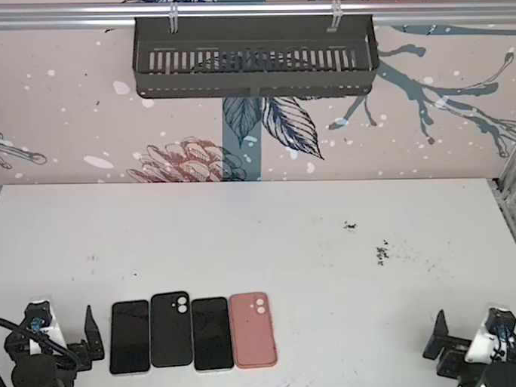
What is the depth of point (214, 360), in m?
0.960
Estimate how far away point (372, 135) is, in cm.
120.9
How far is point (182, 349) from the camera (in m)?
0.977
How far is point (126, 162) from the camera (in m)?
1.260
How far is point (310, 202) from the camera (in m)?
1.244
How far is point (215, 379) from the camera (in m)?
0.944
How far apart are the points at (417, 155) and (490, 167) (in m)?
0.172
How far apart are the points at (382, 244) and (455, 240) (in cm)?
15.5
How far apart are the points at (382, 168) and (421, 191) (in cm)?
10.1
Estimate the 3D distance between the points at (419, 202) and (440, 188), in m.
0.059
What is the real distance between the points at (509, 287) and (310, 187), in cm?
46.0
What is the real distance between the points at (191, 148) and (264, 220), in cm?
23.0
